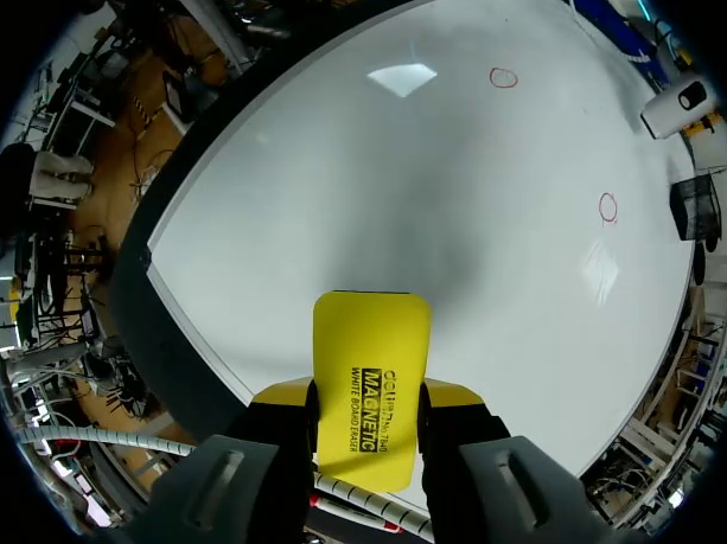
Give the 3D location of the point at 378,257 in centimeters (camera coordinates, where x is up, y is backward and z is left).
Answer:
(1.0, -16.9, -1.0)

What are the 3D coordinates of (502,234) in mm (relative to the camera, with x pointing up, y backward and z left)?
(28, -161, -101)

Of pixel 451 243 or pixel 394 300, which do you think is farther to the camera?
pixel 451 243

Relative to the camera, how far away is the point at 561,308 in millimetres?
156

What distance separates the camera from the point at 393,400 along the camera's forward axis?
9.1cm

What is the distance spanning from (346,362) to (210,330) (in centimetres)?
15.5

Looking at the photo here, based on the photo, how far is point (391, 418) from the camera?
3.55 inches

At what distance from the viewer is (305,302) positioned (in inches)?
6.86

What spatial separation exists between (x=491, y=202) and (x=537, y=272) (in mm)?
65

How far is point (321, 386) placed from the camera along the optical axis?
0.303ft

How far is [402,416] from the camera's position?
0.090m

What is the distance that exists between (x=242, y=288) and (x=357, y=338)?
12.7cm

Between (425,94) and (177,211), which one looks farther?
(177,211)

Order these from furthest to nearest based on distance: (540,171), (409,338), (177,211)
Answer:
1. (177,211)
2. (540,171)
3. (409,338)

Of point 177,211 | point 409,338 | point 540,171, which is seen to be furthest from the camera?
point 177,211

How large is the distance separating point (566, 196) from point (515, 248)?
7.8 cm

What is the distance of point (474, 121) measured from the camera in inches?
6.36

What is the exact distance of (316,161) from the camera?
0.173m

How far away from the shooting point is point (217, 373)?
18.3 centimetres

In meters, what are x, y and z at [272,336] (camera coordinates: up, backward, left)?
(-0.048, -0.177, 0.070)

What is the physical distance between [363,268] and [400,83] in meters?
0.161

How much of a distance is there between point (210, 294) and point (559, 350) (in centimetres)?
29.9

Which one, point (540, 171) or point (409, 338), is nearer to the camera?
point (409, 338)
